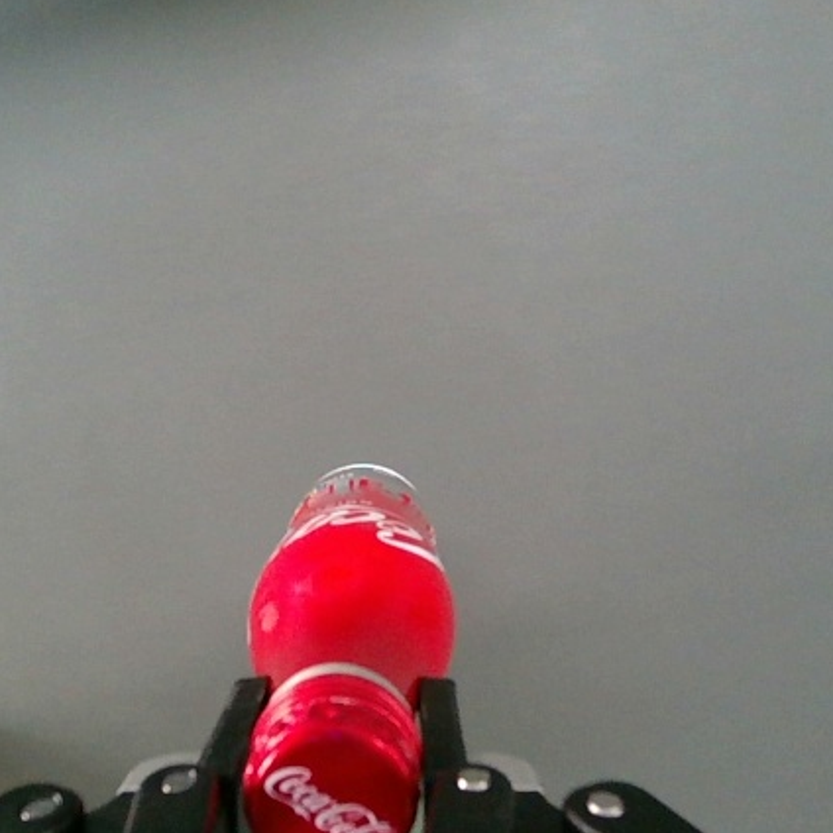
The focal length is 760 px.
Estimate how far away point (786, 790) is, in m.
0.635
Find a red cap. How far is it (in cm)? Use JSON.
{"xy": [331, 782], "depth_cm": 10.6}
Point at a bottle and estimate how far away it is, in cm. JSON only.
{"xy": [348, 621], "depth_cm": 15.1}
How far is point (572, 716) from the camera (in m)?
0.637
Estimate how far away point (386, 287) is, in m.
0.590
